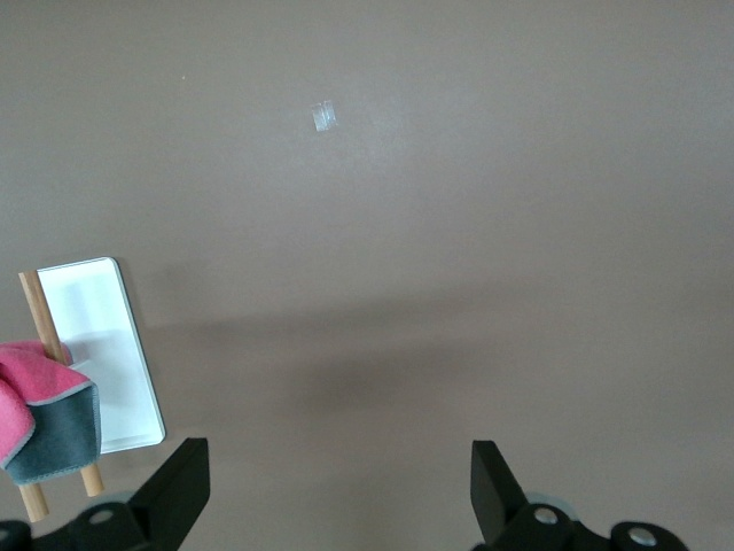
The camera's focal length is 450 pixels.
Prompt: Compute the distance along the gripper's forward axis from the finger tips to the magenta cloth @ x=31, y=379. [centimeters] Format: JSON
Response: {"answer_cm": 24.3}

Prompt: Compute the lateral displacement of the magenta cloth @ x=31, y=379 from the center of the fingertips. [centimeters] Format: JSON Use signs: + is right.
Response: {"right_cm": -30.7}

